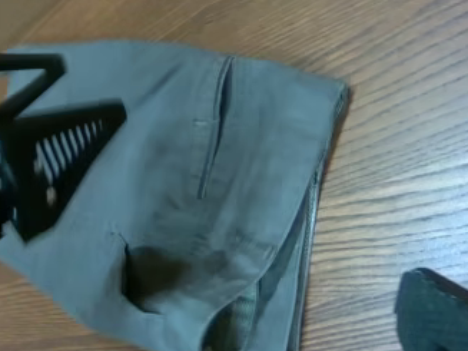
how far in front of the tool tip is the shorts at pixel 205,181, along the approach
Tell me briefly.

Something like 28.7 centimetres.

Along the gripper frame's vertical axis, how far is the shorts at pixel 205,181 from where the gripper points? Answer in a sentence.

Move 15.1 centimetres down.

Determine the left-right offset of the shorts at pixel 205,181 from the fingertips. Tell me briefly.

Approximately 1.5 centimetres to the right.

